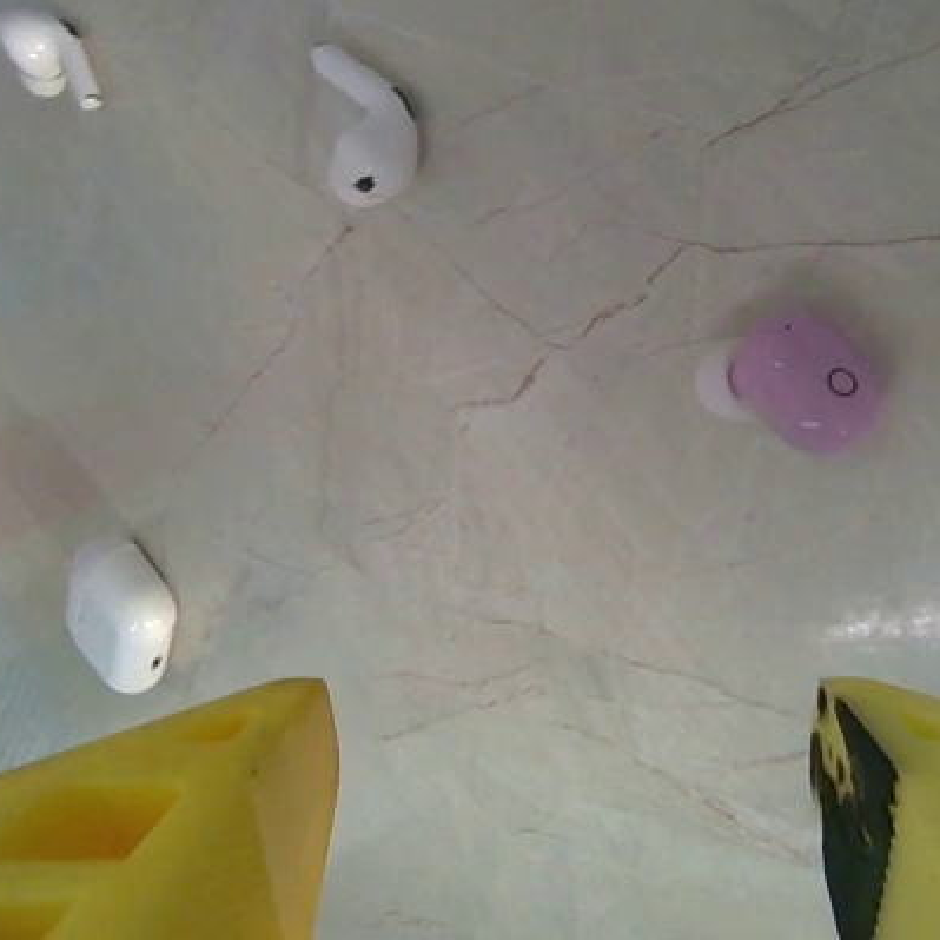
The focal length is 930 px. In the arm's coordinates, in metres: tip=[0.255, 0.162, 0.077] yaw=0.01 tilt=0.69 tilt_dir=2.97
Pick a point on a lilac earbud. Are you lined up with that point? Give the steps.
Lilac earbud: at (795, 373)
Spot straight below the gripper: (842, 490)
Gap right in the image ≈ -0.003 m
Gap up in the image ≈ 0.022 m
Image right, in the arm's axes = (cos(yaw), sin(yaw)) = (cos(0.01), sin(0.01)) = (1.000, 0.010)
Image up, in the arm's axes = (-sin(yaw), cos(yaw)) = (-0.010, 1.000)
Move = gap right · image right + gap up · image up = -0.003 · (1.000, 0.010) + 0.022 · (-0.010, 1.000) = (-0.003, 0.022) m
Goal = tip + move = (0.255, 0.162) + (-0.003, 0.022) = (0.252, 0.184) m
Length of the move = √((-0.003)² + 0.022²) = 0.022 m
Lined up (within 0.02 m)? 0.022 ≥ 0.02, so no
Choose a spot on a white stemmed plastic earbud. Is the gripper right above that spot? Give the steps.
White stemmed plastic earbud: at (375, 156)
Spot straight below the gripper: (842, 490)
Gap right in the image ≈ -0.085 m
Gap up in the image ≈ 0.047 m
Image right, in the arm's axes = (cos(yaw), sin(yaw)) = (cos(0.01), sin(0.01)) = (1.000, 0.010)
Image up, in the arm's axes = (-sin(yaw), cos(yaw)) = (-0.010, 1.000)
Move = gap right · image right + gap up · image up = -0.085 · (1.000, 0.010) + 0.047 · (-0.010, 1.000) = (-0.085, 0.046) m
Goal = tip + move = (0.255, 0.162) + (-0.085, 0.046) = (0.170, 0.208) m
Length of the move = √((-0.085)² + 0.046²) = 0.097 m
Lined up (within 0.02 m)? 0.097 ≥ 0.02, so no
